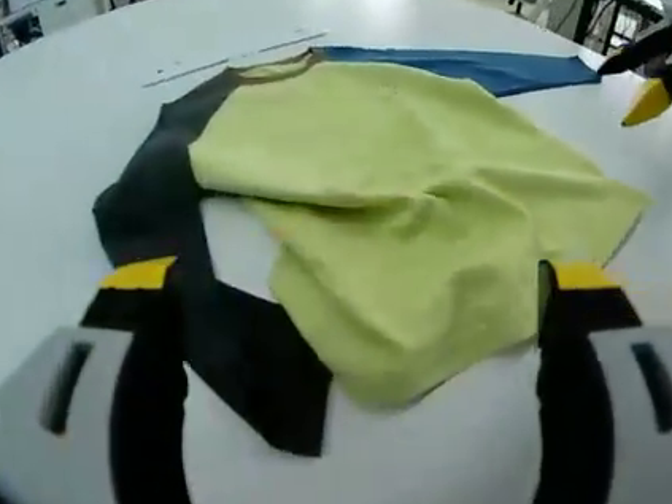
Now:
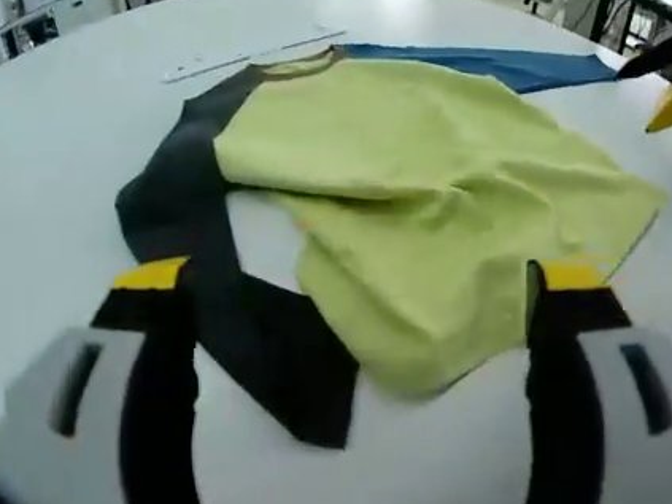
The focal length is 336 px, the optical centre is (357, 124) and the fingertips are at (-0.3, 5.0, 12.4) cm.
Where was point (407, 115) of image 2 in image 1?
[383, 120]
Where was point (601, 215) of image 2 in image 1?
[580, 222]
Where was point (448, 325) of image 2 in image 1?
[421, 336]
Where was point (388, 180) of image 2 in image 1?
[361, 188]
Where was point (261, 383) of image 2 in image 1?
[238, 393]
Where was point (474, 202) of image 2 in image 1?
[448, 209]
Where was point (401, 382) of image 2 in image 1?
[374, 393]
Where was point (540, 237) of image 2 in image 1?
[517, 246]
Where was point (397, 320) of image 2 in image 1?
[370, 332]
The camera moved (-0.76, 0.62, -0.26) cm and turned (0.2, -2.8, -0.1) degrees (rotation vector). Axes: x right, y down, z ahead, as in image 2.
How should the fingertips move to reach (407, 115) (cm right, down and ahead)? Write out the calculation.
Match in image 1: (383, 120)
Lens distortion: small
Corrected for the turn = (383, 120) rotated by (-0.2, 2.8, 0.1) degrees = (400, 121)
Disparity in x = 400 - 407 = -7 px, too small to triangulate
Depth: about 32.8 cm
Right of the camera = (x - centre x) * depth / focal length = (407 - 357) * 32.8 / 336 = 4.9 cm
Down from the camera = (y - centre y) * depth / focal length = (115 - 124) * 32.8 / 336 = -0.9 cm
From the fingertips = (right, down, depth) - fingertips = (4.9, -0.9, 32.8) - (-0.3, 5.0, 12.4) = (5.2, -5.9, 20.4) cm
If I closed now, would that point be between the fingertips? no
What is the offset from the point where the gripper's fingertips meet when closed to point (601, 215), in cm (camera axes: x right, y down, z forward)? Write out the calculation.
Match in image 1: (580, 222)
Lens distortion: too large to triangulate
Depth: about 21.7 cm
Right of the camera: about 20.3 cm
Down from the camera: about 7.5 cm
From the fingertips = (right, down, depth) - fingertips = (20.3, 7.5, 21.7) - (-0.3, 5.0, 12.4) = (20.6, 2.5, 9.3) cm
If I closed now, would that point be between the fingertips? no
